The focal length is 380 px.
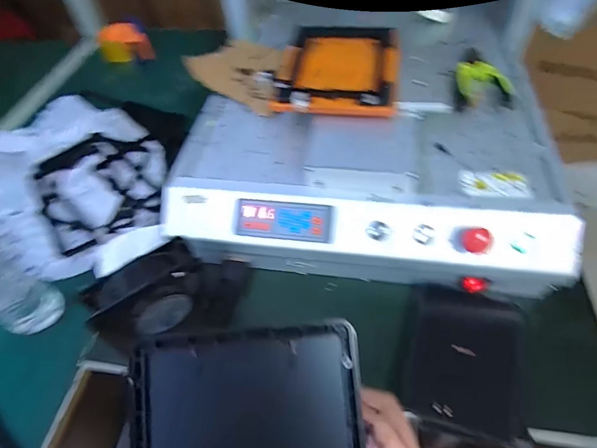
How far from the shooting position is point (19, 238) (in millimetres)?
557

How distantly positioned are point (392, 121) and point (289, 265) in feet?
0.72

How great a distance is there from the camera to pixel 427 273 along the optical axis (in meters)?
0.46

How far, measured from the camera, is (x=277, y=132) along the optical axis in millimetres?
495

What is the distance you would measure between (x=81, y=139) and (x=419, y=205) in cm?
53.0

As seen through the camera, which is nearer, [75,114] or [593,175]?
[75,114]

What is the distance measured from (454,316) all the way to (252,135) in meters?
0.34

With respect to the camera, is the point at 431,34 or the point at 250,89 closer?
the point at 250,89

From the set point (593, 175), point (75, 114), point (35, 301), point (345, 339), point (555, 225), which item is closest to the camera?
point (345, 339)

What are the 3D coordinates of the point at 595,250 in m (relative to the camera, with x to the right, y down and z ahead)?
(1.149, 0.104, 1.451)

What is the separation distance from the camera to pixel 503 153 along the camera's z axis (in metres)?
0.46

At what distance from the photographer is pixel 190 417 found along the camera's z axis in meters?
0.20

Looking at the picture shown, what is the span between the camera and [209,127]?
517mm

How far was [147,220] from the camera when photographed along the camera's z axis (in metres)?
0.55

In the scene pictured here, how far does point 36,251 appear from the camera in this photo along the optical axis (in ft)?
1.84

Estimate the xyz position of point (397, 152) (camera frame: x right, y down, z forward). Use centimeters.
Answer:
(11.3, -8.2, 42.8)

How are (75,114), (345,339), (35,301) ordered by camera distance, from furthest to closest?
(75,114) > (35,301) > (345,339)

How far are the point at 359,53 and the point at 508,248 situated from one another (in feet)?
1.06

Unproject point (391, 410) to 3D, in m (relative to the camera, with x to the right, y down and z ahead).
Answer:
(0.058, 0.115, 0.232)

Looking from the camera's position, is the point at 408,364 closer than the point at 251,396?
No

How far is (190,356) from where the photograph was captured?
199 mm

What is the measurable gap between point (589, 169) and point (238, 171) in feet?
5.49

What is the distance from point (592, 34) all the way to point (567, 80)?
6.43 inches
